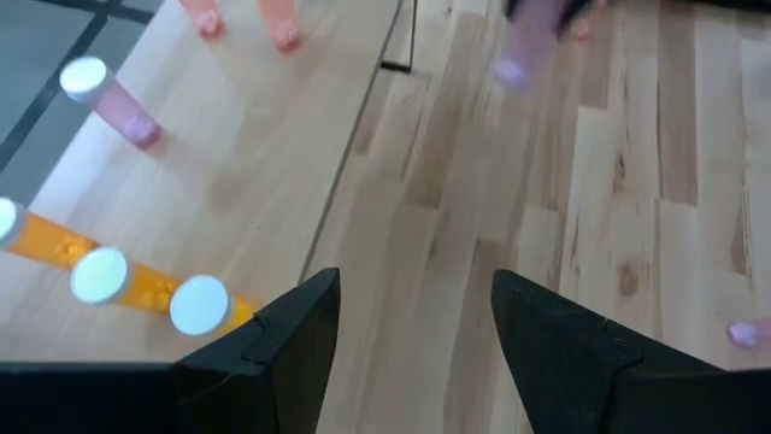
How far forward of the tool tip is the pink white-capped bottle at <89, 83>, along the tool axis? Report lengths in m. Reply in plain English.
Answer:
Approx. 0.142 meters.
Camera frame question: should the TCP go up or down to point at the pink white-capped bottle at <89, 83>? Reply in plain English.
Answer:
Shift up, then it points at the pink white-capped bottle at <89, 83>.
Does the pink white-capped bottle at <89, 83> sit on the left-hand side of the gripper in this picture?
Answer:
yep
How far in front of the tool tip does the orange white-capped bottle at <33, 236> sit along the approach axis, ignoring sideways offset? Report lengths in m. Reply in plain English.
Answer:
0.093 meters forward.
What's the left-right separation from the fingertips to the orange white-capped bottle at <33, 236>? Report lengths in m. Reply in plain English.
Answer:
Looks like 0.200 meters to the left.
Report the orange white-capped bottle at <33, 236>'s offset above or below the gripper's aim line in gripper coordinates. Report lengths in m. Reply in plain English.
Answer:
The gripper's vertical error to the orange white-capped bottle at <33, 236>, expressed in its own frame, is 0.023 meters down.
